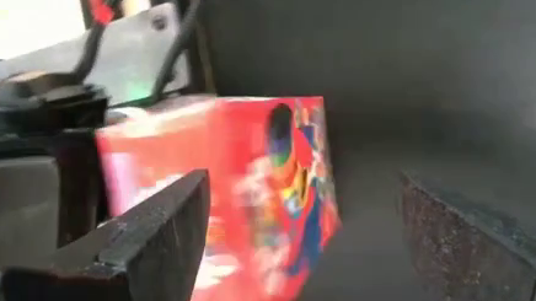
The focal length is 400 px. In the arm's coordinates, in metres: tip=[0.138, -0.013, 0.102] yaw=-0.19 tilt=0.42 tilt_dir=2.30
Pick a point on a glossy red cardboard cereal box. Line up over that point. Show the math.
Glossy red cardboard cereal box: at (239, 198)
Where the gripper would land: (357, 132)
Offset right in the image ≈ -0.024 m
Offset up in the image ≈ -0.009 m
Image right, in the arm's axes = (cos(yaw), sin(yaw)) = (cos(-0.19), sin(-0.19)) = (0.982, -0.189)
Image up, in the arm's axes = (-sin(yaw), cos(yaw)) = (0.189, 0.982)
Move = offset right × image right + offset up × image up = -0.024 × (0.982, -0.189) + (-0.009) × (0.189, 0.982) = (-0.025, -0.004) m
New position = tip + move = (0.138, -0.013) + (-0.025, -0.004) = (0.113, -0.017) m
Length of the move = √((-0.025)² + (-0.004)²) = 0.025 m
Lined up to begin with (within 0.02 m)? 0.025 ≥ 0.02, so no
